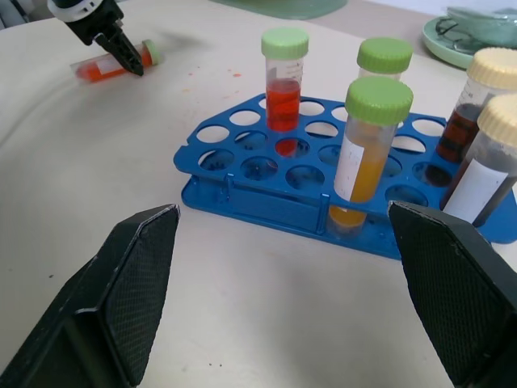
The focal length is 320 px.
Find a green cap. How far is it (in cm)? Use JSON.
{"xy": [380, 100], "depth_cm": 16.2}
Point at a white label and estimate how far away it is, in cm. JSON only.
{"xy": [480, 182], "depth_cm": 17.5}
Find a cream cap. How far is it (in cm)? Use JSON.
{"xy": [493, 68], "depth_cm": 19.3}
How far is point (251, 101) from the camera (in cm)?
30.7
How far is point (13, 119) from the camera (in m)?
0.375
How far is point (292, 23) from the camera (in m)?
0.581
